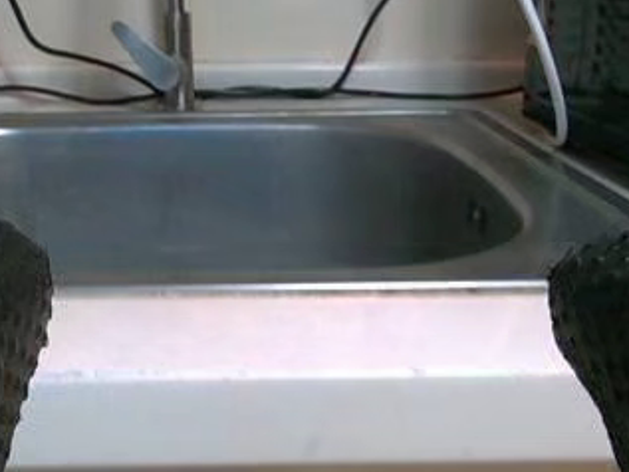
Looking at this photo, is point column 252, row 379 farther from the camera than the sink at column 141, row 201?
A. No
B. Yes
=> A
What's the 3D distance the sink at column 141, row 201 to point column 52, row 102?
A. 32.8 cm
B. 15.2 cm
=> B
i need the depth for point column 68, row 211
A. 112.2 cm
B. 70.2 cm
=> B
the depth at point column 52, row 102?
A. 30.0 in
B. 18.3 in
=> A
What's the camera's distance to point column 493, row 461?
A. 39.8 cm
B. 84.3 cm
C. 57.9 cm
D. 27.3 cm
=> D
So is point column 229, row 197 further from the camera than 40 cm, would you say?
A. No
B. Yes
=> B
